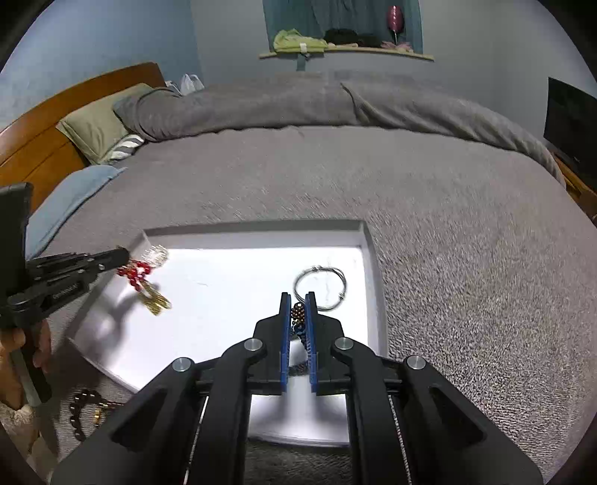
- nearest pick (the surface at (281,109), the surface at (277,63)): The surface at (281,109)
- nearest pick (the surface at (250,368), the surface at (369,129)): The surface at (250,368)
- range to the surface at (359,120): 560 millimeters
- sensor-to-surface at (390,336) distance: 155 millimeters
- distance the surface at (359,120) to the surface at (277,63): 1763 millimeters
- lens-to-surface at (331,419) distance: 117 millimeters
